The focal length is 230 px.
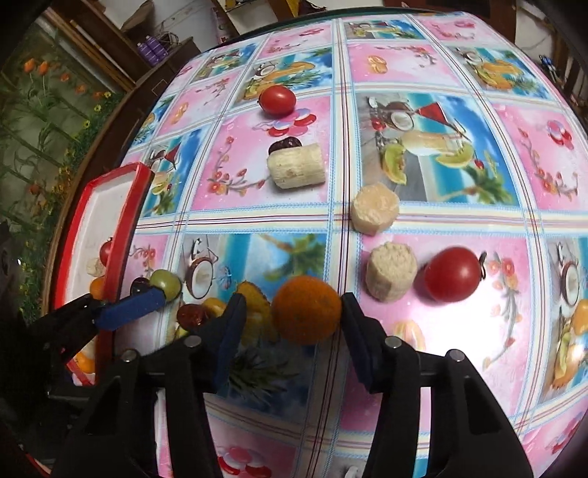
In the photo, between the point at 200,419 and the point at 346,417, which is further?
the point at 346,417

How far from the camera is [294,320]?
10.1 cm

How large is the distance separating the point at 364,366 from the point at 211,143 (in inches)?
9.60

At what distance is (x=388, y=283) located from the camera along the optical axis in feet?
0.32

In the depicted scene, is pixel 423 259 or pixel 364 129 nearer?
pixel 423 259

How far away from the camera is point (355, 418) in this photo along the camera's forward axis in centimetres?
9.8

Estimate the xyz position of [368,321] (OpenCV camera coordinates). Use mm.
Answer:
(32, 33, 86)

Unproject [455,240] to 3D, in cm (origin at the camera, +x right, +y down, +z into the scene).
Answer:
(10.0, -0.1, 11.2)

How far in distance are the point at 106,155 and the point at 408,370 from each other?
4.122ft

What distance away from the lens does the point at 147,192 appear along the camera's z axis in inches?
9.46

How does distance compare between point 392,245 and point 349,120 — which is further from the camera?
point 349,120

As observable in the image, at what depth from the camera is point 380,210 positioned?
116 mm

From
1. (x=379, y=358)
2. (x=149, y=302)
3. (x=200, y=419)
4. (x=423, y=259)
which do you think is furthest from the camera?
(x=149, y=302)

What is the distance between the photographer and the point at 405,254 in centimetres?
10.2

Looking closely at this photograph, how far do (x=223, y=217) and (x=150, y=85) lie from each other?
1365 millimetres

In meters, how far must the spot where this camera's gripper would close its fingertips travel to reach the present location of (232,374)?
0.07

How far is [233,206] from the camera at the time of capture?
0.18 metres

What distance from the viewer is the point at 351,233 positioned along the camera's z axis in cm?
13.7

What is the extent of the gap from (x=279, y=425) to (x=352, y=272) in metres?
0.11

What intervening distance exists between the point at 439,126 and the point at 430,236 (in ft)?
0.33

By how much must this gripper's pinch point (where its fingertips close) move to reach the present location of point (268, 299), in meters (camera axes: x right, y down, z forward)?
(-0.016, 0.000, 0.012)

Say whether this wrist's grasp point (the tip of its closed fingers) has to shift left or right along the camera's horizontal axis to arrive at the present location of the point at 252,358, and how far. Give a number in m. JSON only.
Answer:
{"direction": "left", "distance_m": 0.026}

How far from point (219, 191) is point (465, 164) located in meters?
0.20

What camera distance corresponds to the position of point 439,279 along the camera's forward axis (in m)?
0.09

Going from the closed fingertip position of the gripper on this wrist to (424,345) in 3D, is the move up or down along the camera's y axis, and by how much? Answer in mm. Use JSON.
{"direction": "down", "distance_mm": 20}

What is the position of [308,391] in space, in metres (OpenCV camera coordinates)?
(0.010, 0.088, 0.113)

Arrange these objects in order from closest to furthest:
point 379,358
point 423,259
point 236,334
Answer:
point 379,358 < point 236,334 < point 423,259
